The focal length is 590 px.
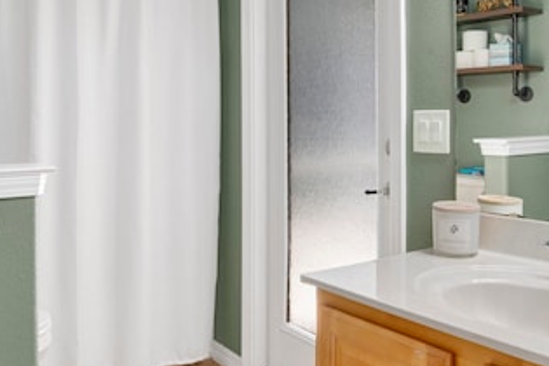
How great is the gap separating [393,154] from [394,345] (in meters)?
0.76

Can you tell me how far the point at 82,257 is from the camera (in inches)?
96.6

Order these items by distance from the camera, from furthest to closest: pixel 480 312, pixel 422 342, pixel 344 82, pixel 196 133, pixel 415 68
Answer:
1. pixel 196 133
2. pixel 344 82
3. pixel 415 68
4. pixel 480 312
5. pixel 422 342

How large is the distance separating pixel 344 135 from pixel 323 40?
1.24ft

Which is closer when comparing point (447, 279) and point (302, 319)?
point (447, 279)

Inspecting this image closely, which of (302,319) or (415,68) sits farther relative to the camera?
(302,319)

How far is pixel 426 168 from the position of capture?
183 centimetres

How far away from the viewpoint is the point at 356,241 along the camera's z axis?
221cm

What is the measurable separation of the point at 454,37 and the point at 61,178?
5.18 ft

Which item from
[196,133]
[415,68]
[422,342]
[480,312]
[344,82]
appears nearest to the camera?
[422,342]

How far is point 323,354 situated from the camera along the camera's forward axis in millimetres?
1454

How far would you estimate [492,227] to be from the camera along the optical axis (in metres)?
1.66

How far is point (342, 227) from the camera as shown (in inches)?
89.5

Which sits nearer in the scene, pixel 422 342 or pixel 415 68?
pixel 422 342

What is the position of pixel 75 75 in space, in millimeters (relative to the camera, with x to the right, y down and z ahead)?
(-826, -444, 2342)

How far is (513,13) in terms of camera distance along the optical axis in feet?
5.20

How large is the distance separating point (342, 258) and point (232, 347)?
31.7 inches

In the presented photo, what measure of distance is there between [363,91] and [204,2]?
98 cm

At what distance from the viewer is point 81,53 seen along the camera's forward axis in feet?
7.72

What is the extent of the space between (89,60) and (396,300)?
1679 millimetres

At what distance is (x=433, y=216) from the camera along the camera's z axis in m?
1.73

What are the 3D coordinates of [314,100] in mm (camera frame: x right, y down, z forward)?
(155, -332, 2335)

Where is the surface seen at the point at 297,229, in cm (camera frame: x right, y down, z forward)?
(9, 18, 250)
